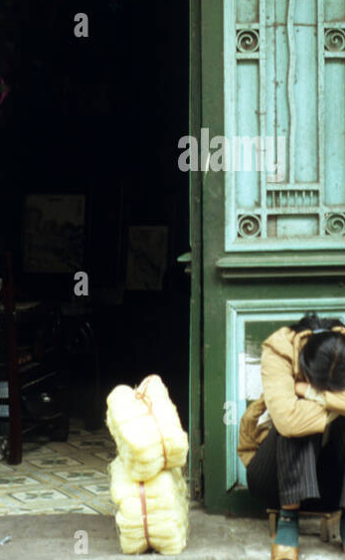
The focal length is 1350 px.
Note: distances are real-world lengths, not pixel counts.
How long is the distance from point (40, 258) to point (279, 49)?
3.69m

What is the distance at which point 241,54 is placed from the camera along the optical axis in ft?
19.9

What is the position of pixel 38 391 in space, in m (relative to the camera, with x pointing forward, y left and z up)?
(8.19, 0.80, -0.67)

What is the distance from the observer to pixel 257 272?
615cm

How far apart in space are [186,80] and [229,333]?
12.6ft

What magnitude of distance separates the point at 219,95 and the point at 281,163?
0.42 m

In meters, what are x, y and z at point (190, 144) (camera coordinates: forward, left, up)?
(6.20, -0.08, 0.62)

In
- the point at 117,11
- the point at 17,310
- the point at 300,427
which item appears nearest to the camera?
the point at 300,427

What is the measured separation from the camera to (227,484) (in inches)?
248

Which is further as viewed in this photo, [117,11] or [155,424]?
[117,11]

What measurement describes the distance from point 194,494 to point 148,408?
0.77 meters

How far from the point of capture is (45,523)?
249 inches

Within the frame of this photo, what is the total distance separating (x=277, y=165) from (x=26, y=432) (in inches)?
105

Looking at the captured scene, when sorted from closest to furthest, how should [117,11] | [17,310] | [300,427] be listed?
[300,427], [17,310], [117,11]

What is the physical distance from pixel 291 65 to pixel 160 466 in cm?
189

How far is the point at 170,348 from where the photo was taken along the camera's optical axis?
9.34 meters

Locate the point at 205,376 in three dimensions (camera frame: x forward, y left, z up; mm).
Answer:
(6219, -151, -441)

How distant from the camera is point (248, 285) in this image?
20.3 feet

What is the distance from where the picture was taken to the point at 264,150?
6.13m

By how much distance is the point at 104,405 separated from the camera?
8.54m

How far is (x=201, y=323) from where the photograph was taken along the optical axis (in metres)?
6.25

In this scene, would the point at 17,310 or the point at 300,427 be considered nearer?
the point at 300,427
